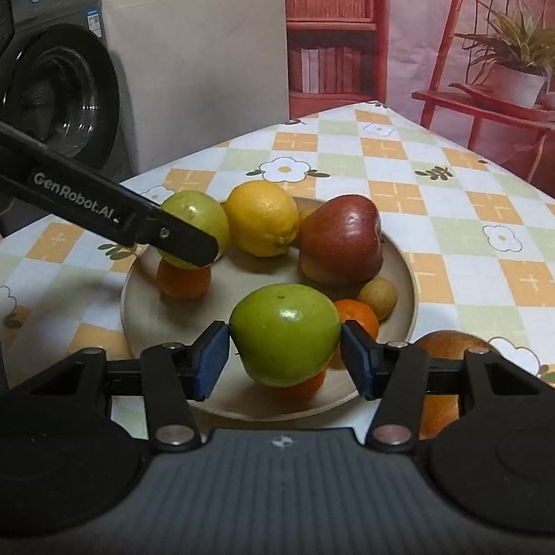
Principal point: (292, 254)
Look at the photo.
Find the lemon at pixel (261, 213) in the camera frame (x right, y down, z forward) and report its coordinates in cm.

(-1.5, -1.6, 25.2)

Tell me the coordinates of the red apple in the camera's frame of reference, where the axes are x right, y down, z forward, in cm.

(3.5, -0.1, 22.4)

